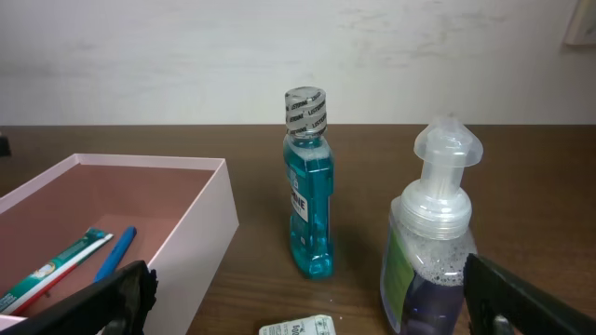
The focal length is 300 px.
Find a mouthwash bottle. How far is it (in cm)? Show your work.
Pixel: (307, 152)
Endpoints: (290, 184), (332, 181)
Span in pixels = sqrt((332 - 290)^2 + (184 - 181)^2) = 42 px
Physical span: about 3.5 cm
Distance = focal length * physical span / span in pixels = 300 * 3.5 / 42 = 25.0 cm
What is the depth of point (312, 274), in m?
0.28
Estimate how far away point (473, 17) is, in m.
0.49
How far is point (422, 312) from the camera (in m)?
0.19
